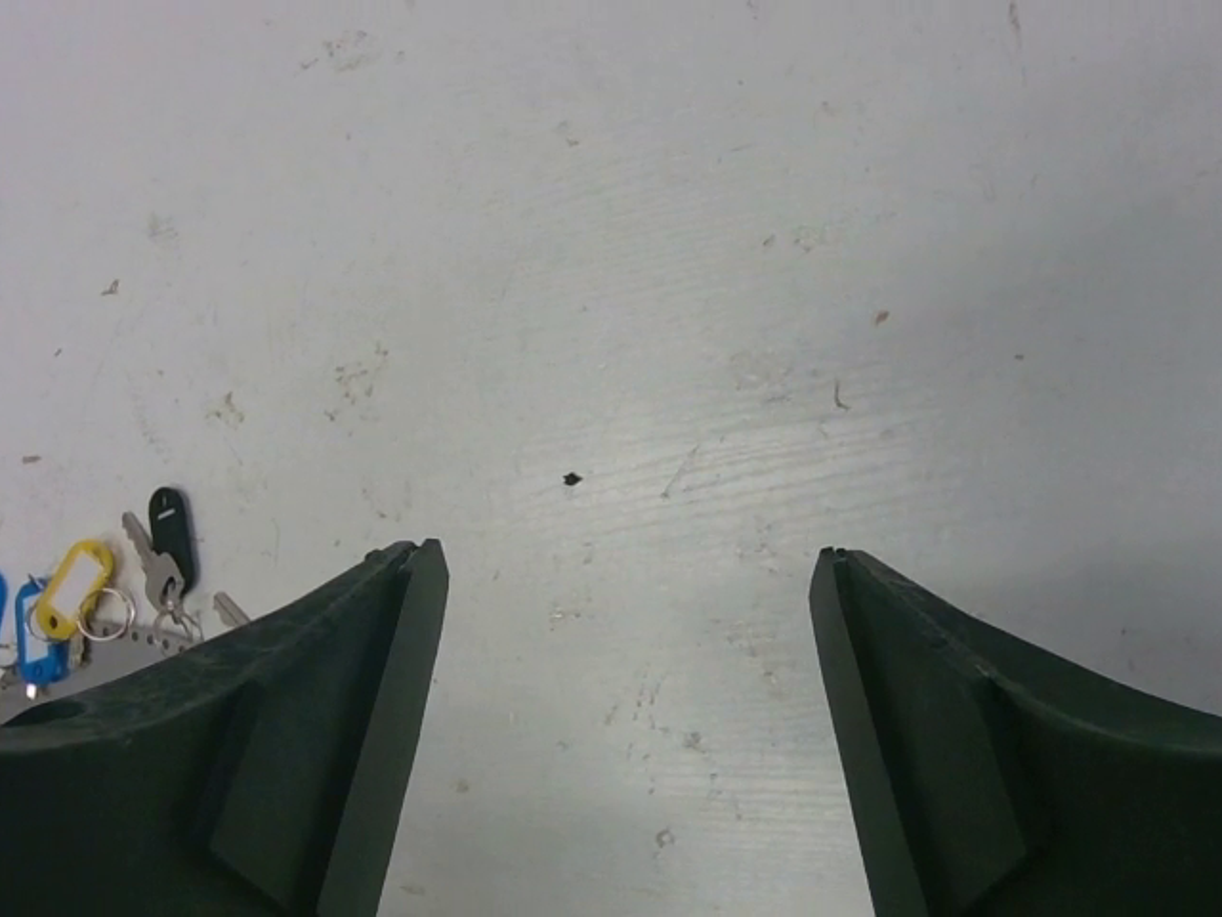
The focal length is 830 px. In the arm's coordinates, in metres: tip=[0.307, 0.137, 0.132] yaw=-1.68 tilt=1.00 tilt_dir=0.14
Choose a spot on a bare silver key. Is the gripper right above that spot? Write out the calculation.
Bare silver key: pixel (167, 583)
Going straight down, the gripper lands at: (771, 544)
Error right in the picture ≈ -0.261 m
Error up in the picture ≈ -0.021 m
Picture right, in the arm's axes = (cos(yaw), sin(yaw)) = (cos(-1.68), sin(-1.68)) = (-0.109, -0.994)
Picture up, in the arm's axes = (-sin(yaw), cos(yaw)) = (0.994, -0.109)
Move = error right * picture right + error up * picture up = -0.261 * (-0.109, -0.994) + (-0.021) * (0.994, -0.109) = (0.008, 0.262) m
New position = tip + move = (0.307, 0.137) + (0.008, 0.262) = (0.315, 0.399) m
Distance to move = sqrt(0.008^2 + 0.262^2) = 0.262 m
Lined up (within 0.02 m)? 0.262 >= 0.02, so no
